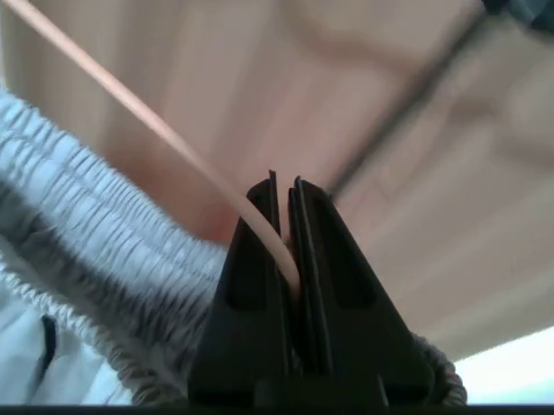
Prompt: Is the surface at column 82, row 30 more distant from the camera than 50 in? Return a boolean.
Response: False

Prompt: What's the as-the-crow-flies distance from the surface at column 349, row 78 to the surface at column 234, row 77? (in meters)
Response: 0.185 m

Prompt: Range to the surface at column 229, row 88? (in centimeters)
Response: 62.7 cm

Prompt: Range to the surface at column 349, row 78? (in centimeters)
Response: 60.7 cm

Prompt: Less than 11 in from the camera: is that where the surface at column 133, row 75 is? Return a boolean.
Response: False

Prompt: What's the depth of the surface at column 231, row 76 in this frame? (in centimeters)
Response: 61.1 cm

